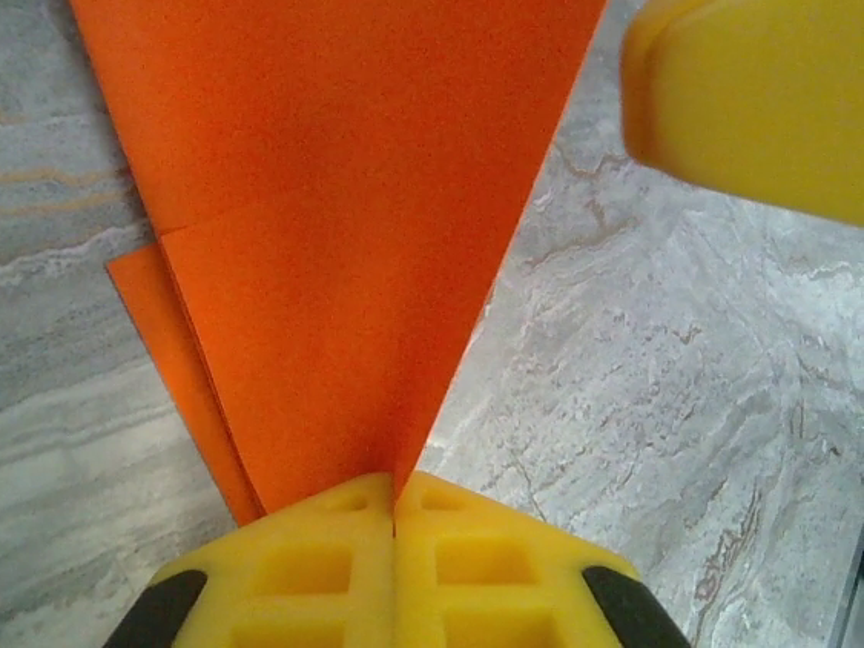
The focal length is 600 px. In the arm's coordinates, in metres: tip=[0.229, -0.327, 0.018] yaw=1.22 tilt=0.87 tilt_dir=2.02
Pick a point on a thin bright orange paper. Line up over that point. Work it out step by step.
Thin bright orange paper: pixel (336, 86)
Where the gripper would land: (369, 501)
Offset right in the image ~ -0.012 m
Offset up in the image ~ 0.064 m
Image right, in the arm's axes = (cos(yaw), sin(yaw)) = (cos(1.22), sin(1.22)) = (0.344, 0.939)
Image up, in the arm's axes = (-sin(yaw), cos(yaw)) = (-0.939, 0.344)
Move = offset right * image right + offset up * image up = -0.012 * (0.344, 0.939) + 0.064 * (-0.939, 0.344) = (-0.064, 0.011) m
Goal = tip + move = (0.229, -0.327) + (-0.064, 0.011) = (0.165, -0.316) m
Length of the move = sqrt((-0.064)**2 + 0.011**2) = 0.065 m
Already lined up (within 0.02 m)? 0.065 >= 0.02, so no
